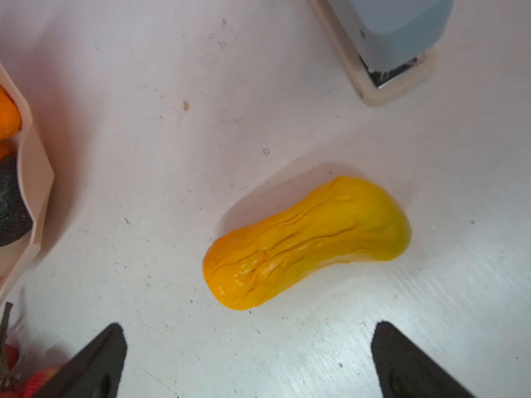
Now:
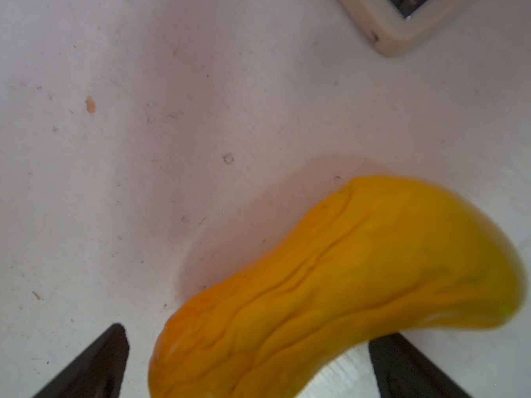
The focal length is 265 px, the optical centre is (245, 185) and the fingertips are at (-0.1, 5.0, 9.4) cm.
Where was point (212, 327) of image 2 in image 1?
[246, 240]
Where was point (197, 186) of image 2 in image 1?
[244, 165]
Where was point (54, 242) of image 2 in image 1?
[146, 188]
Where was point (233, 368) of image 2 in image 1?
[255, 259]
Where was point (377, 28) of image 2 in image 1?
[362, 90]
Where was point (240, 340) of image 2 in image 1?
[261, 245]
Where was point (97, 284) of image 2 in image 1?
[169, 219]
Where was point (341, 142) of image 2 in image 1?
[335, 152]
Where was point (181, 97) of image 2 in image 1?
[243, 110]
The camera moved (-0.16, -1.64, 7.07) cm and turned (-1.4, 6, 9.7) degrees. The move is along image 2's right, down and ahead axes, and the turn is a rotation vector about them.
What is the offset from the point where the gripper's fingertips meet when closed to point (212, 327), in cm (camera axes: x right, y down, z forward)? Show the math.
Match in image 1: (246, 240)
Lens distortion: small
Corrected for the turn = (246, 240) rotated by (1.4, -6, -9.7) degrees = (227, 235)
Parallax in y = 235 − 327 = -92 px
Pixels from centre = 235 − 185 = 50 px
Depth = (focal length × move down − pixels from centre × move ahead) / parallax = (265 × (-1.64) − 50 × 7.07) / (-92) = (-434.6 − 353.5) / (-92) = -788.1 / (-92) = 8.6 cm
Right of the camera ≈ -1.1 cm
Down from the camera ≈ 4.3 cm
From the fingertips = (right, down, depth) − fingertips = (-1.1, 4.3, 8.6) − (-0.1, 5.0, 9.4) = (-1.0, -0.7, -0.8) cm
Would the fingertips close on that exact spot? maybe
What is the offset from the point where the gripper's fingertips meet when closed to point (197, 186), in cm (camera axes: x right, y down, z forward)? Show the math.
Match in image 1: (244, 165)
Lens distortion: small, but non-square pixels can throw off triangulation
Estimated depth ≈ 11.9 cm
Right of the camera = (x − centre x) × depth / focal length = (197 − 245) × 11.9 / 265 = -2.2 cm
Down from the camera = (y − centre y) × depth / focal length = (186 − 185) × 11.9 / 265 = 0.0 cm
From the fingertips = (right, down, depth) − fingertips = (-2.2, 0.0, 11.9) − (-0.1, 5.0, 9.4) = (-2.1, -5.0, 2.5) cm
Would the fingertips close on that exact spot? no
